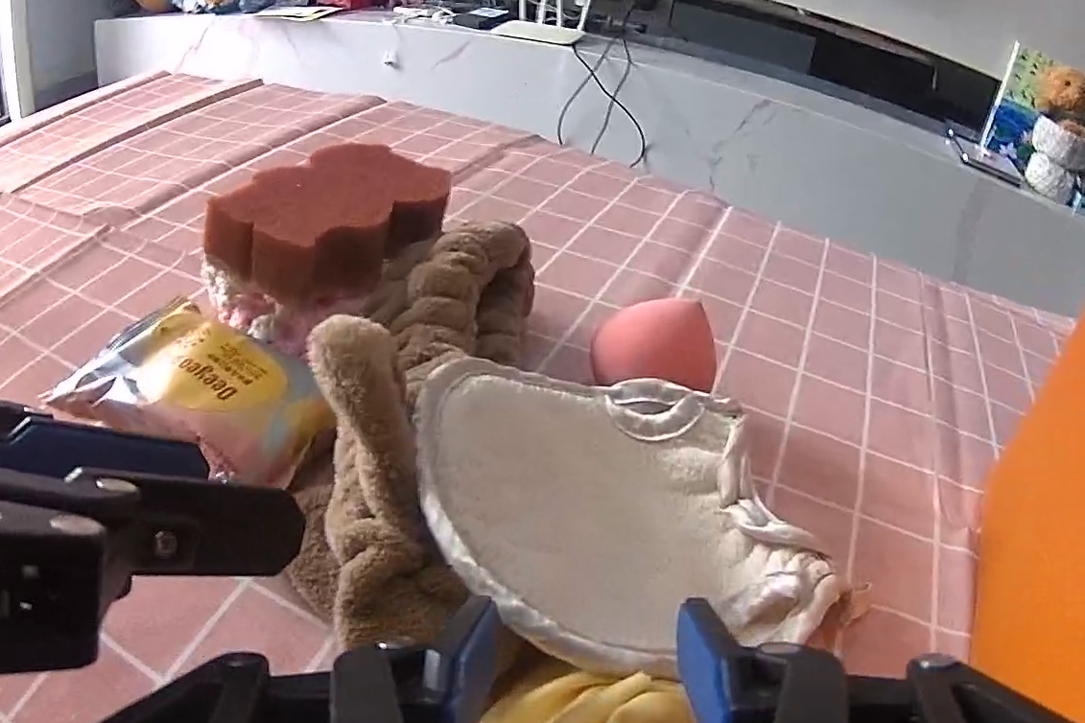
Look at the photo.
(1) Checking: how far is the small pink egg-shaped sponge at pixel (653, 336) from my camera right now? In cm, please. Roughly is fine. Say it as you would aloud.
Solution: twenty-eight centimetres
(2) how long is the thing, the small pink egg-shaped sponge at pixel (653, 336)
In cm, please. Roughly is fine. Say it as you would aloud.
Solution: five centimetres
